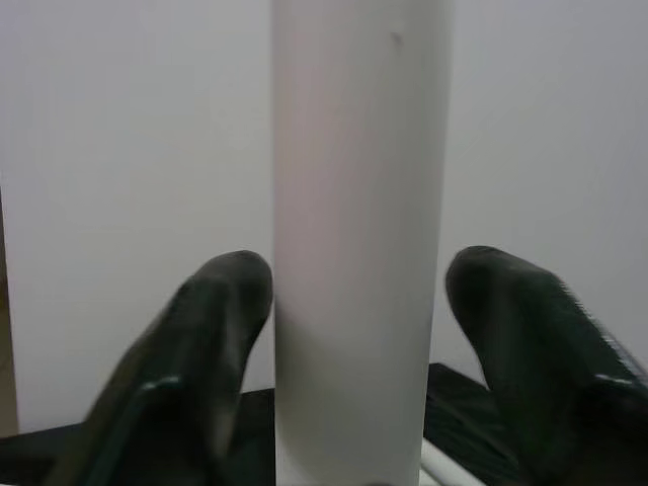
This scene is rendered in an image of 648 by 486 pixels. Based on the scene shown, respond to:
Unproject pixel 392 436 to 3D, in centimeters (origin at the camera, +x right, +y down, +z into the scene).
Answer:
(1.3, 4.2, 8.8)

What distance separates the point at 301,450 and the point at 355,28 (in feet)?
0.281

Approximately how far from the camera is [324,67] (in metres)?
0.075

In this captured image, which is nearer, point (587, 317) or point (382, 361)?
point (587, 317)

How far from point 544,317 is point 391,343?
0.099 ft

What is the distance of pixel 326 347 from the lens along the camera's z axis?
0.084 meters

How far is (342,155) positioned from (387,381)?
0.047 meters

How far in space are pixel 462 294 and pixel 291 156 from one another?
1.83 inches

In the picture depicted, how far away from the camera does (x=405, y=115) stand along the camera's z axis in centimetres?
7.7

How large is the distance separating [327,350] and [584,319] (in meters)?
0.046

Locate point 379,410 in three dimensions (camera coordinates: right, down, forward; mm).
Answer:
(10, 35, 86)

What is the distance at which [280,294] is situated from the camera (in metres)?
0.087

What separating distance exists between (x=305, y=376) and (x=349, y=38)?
0.067 metres

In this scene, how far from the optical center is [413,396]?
93 mm

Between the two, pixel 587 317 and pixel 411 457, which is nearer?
pixel 587 317

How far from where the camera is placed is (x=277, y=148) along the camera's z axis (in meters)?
0.086

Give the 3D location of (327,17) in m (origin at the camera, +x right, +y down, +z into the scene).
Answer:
(-0.001, -0.039, 0.071)

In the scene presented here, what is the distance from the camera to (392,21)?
0.232 ft

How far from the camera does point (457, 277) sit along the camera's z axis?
9.0cm

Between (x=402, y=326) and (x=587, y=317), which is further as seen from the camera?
(x=402, y=326)

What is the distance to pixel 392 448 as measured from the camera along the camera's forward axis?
0.291 ft
